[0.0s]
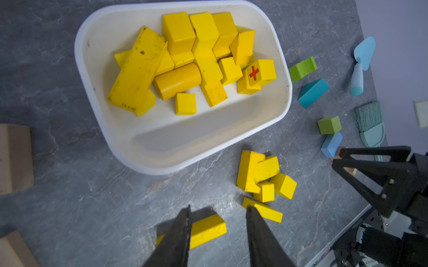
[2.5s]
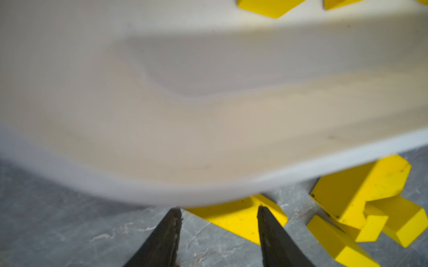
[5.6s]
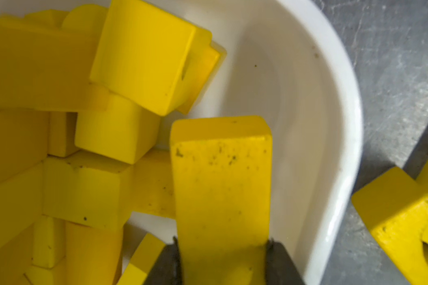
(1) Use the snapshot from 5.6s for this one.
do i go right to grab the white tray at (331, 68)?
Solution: Yes.
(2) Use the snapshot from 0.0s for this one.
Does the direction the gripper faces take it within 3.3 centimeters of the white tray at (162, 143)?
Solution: No.
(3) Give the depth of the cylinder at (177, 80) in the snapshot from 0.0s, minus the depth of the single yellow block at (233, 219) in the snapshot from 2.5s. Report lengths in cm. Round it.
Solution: 9 centimeters.
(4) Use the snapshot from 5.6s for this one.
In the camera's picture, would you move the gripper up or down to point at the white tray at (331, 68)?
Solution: Up.
